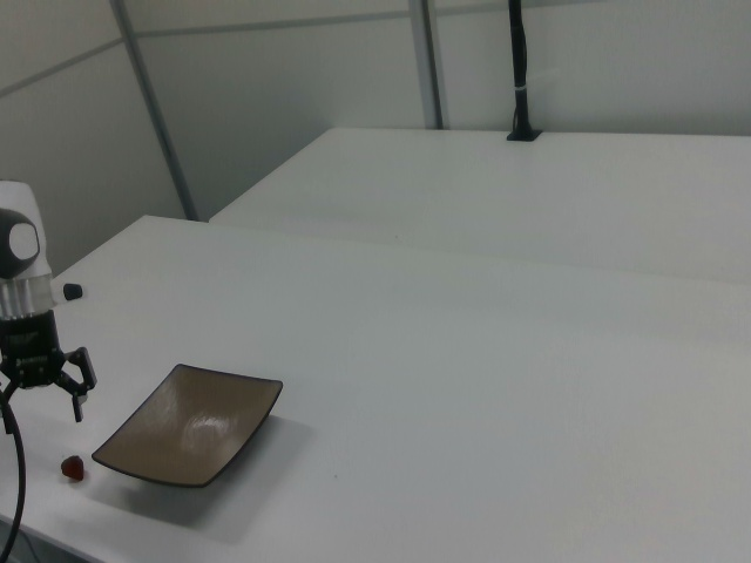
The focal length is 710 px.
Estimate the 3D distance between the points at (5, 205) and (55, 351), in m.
0.217
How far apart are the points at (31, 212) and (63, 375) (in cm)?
24.0
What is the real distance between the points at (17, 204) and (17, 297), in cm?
12.3
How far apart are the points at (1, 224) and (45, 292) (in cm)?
13.8
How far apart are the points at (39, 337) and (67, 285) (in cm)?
8.4
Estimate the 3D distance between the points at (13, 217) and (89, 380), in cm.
25.8
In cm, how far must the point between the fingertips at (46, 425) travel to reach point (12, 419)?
4.6
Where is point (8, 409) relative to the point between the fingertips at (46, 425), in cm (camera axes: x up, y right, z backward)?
2.5, -4.5, 1.8
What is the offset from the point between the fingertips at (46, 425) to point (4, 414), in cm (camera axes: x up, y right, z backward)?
2.0, -4.7, 2.6
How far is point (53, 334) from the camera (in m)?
0.996
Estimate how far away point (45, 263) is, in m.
0.987
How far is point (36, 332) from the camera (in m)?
0.973
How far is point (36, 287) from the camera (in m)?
0.966
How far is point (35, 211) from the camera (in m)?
0.974
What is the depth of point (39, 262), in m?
0.974
